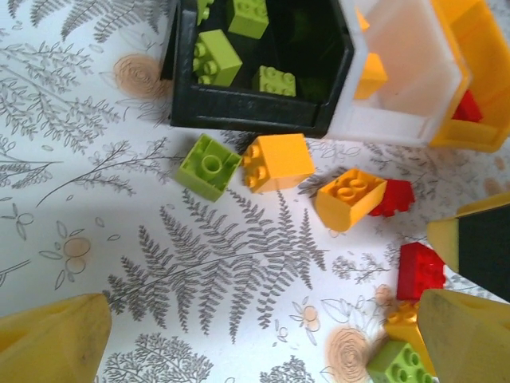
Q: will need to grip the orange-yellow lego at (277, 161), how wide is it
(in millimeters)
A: roughly 50 mm
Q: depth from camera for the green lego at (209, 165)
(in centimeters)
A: Depth: 21.0 cm.
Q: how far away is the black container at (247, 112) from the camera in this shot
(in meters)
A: About 0.211 m from the camera.
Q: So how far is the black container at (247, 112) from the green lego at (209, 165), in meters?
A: 0.045 m or so.
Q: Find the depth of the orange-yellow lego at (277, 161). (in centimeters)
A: The depth is 21.3 cm.
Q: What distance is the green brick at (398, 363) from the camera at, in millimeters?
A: Around 212 mm.
